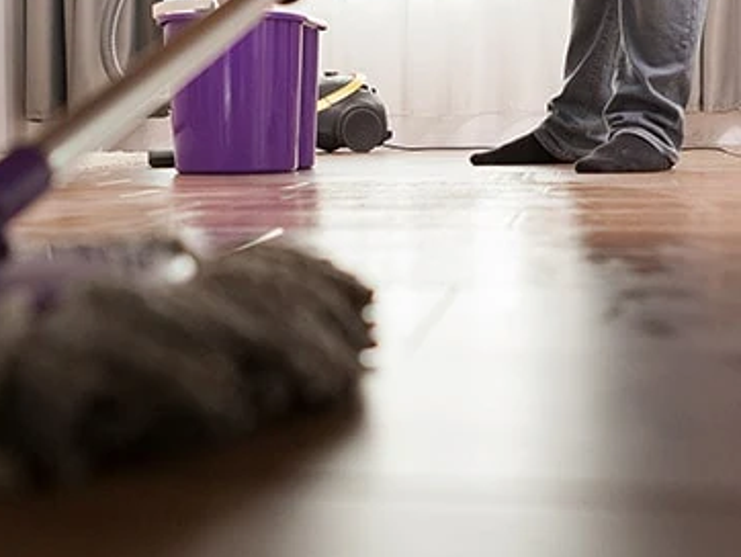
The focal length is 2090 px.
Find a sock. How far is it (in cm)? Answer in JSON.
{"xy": [625, 156], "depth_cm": 352.3}
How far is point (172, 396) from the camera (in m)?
1.67
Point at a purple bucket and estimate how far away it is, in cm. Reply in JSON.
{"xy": [240, 99], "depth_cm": 375.1}
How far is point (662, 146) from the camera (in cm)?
355.8
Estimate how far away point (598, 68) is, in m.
3.92
